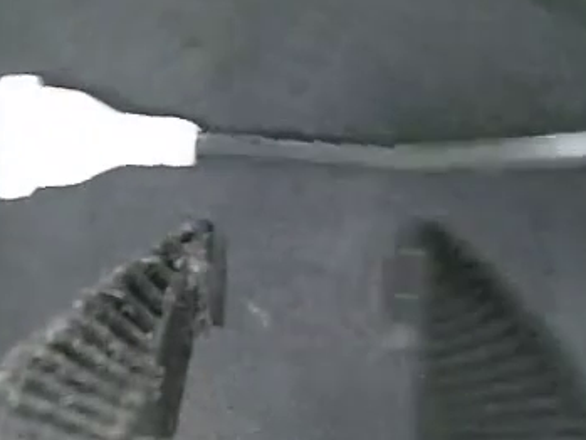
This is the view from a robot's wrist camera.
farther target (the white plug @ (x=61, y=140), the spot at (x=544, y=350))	the white plug @ (x=61, y=140)
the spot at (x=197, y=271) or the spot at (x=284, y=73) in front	the spot at (x=197, y=271)
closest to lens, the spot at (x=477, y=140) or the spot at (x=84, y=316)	the spot at (x=84, y=316)
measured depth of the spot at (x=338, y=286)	18 centimeters
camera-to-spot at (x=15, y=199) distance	17 centimeters
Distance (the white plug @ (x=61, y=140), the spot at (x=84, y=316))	7 centimeters
